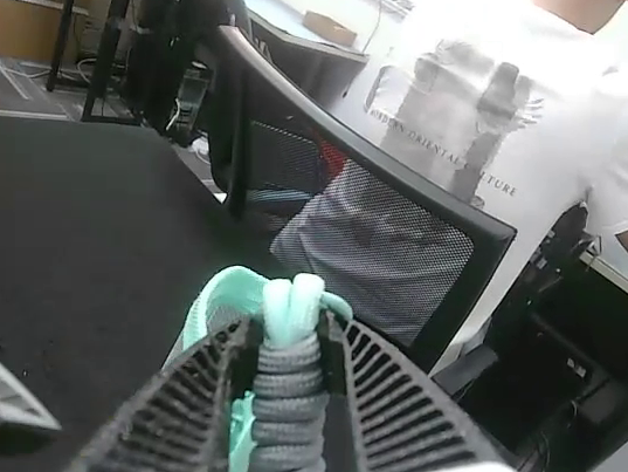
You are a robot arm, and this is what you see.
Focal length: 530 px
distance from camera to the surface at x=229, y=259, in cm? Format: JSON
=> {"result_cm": 60.8}
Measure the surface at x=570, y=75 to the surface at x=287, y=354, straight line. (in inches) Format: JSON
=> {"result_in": 27.4}
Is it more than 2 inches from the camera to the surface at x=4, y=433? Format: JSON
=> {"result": true}
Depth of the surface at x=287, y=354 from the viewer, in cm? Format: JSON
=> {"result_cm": 11.3}
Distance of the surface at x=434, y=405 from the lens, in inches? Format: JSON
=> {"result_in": 3.7}
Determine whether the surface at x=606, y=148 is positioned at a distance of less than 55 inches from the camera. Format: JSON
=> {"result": true}
